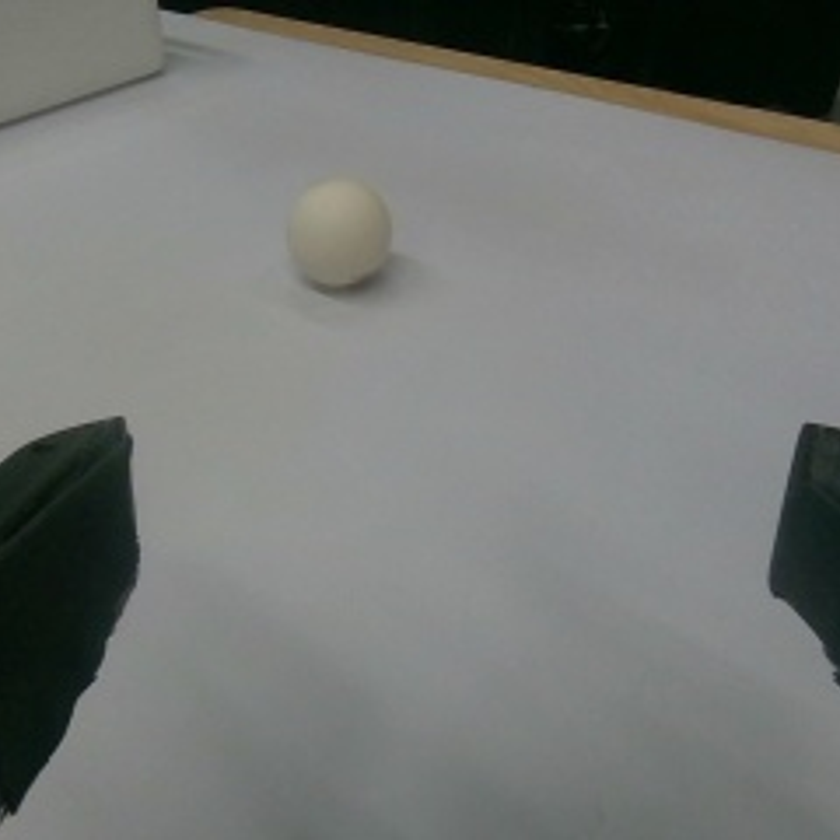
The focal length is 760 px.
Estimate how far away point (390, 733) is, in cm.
16.4
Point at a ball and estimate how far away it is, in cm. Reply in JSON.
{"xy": [337, 232], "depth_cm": 27.1}
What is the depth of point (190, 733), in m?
0.165
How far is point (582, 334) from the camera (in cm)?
27.1
